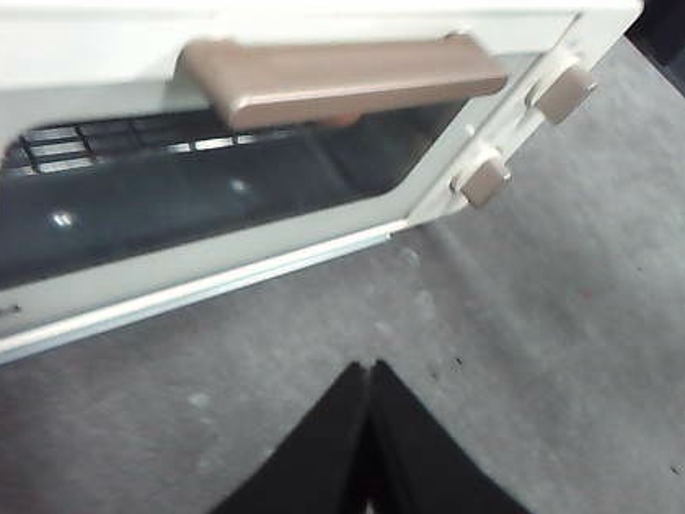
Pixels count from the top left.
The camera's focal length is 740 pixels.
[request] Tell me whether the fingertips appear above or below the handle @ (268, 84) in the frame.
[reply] Below.
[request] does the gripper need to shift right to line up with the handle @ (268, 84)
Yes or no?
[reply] No.
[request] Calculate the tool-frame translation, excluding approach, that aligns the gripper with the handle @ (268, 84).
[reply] 3.0 centimetres left / 2.8 centimetres up.
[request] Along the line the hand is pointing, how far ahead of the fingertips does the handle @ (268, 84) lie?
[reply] 10.7 centimetres.
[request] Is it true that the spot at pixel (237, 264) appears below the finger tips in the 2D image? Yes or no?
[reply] No.
